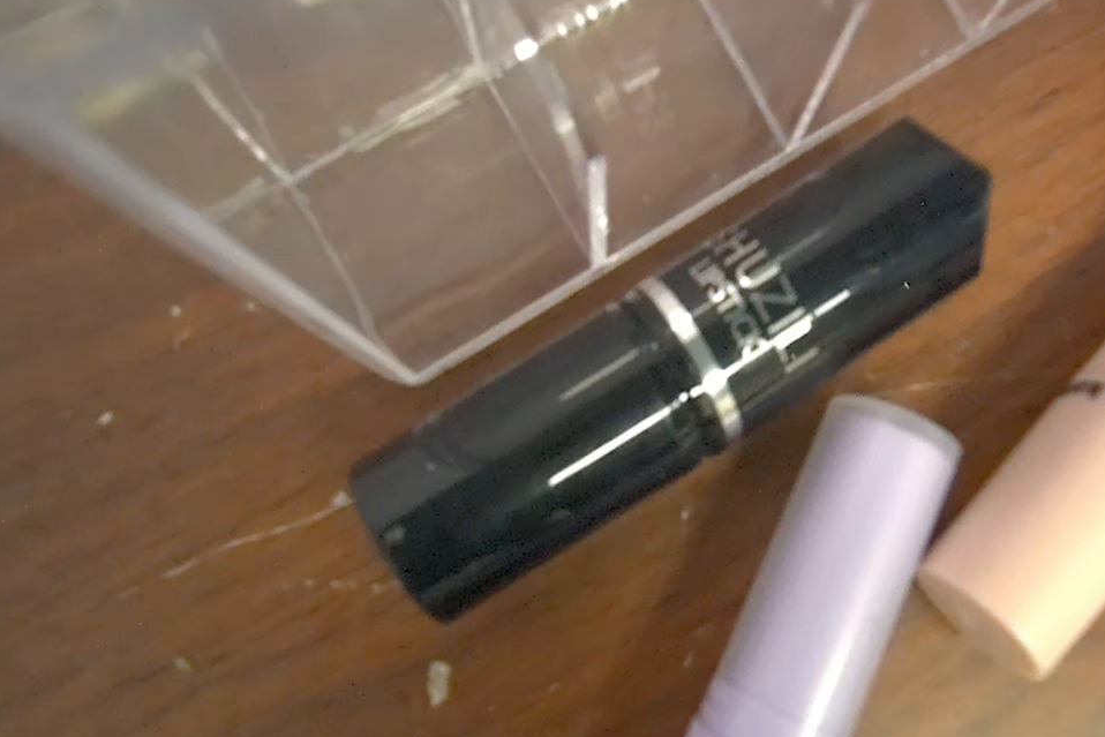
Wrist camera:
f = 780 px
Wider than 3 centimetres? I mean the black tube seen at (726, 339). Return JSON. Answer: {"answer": false}
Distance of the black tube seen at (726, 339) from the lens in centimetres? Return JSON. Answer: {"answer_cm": 8.8}
